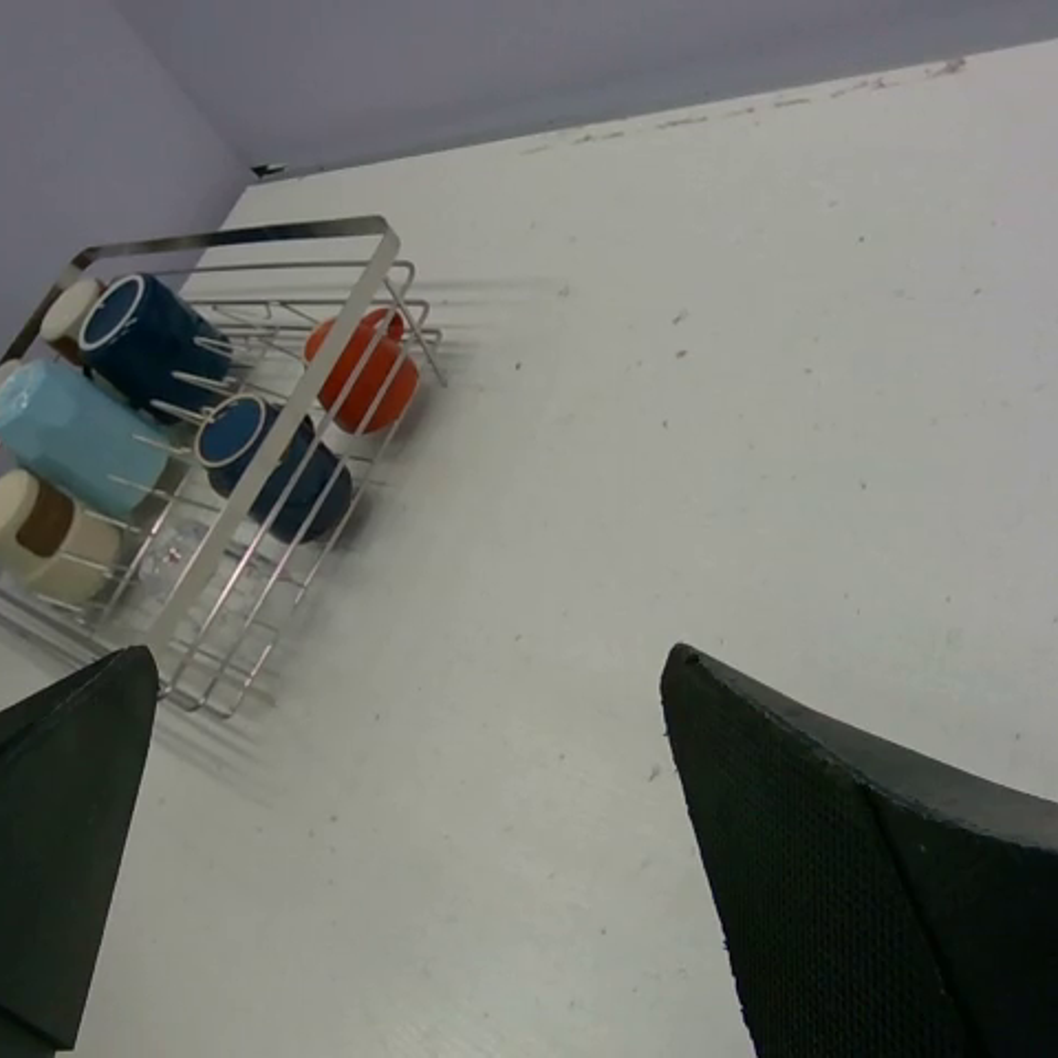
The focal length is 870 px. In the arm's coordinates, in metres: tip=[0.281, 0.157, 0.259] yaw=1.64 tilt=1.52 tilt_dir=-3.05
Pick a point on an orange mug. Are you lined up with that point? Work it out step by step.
Orange mug: at (382, 362)
Spot straight below the gripper: (774, 929)
Gap right in the image ≈ -0.134 m
Gap up in the image ≈ 0.322 m
Image right, in the arm's axes = (cos(yaw), sin(yaw)) = (cos(1.64), sin(1.64)) = (-0.069, 0.998)
Image up, in the arm's axes = (-sin(yaw), cos(yaw)) = (-0.998, -0.069)
Move = gap right × image right + gap up × image up = -0.134 × (-0.069, 0.998) + 0.322 × (-0.998, -0.069) = (-0.312, -0.156) m
New position = tip + move = (0.281, 0.157) + (-0.312, -0.156) = (-0.031, 0.001) m
Distance to move = √((-0.312)² + (-0.156)²) = 0.349 m
Lined up (within 0.02 m)? 0.349 ≥ 0.02, so no
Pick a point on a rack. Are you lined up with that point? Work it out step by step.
Rack: at (186, 600)
Spot straight below the gripper: (774, 929)
Gap right in the image ≈ -0.223 m
Gap up in the image ≈ 0.164 m
Image right, in the arm's axes = (cos(yaw), sin(yaw)) = (cos(1.64), sin(1.64)) = (-0.069, 0.998)
Image up, in the arm's axes = (-sin(yaw), cos(yaw)) = (-0.998, -0.069)
Move = gap right × image right + gap up × image up = -0.223 × (-0.069, 0.998) + 0.164 × (-0.998, -0.069) = (-0.148, -0.234) m
New position = tip + move = (0.281, 0.157) + (-0.148, -0.234) = (0.133, -0.077) m
Distance to move = √((-0.148)² + (-0.234)²) = 0.277 m
Lined up (within 0.02 m)? 0.277 ≥ 0.02, so no
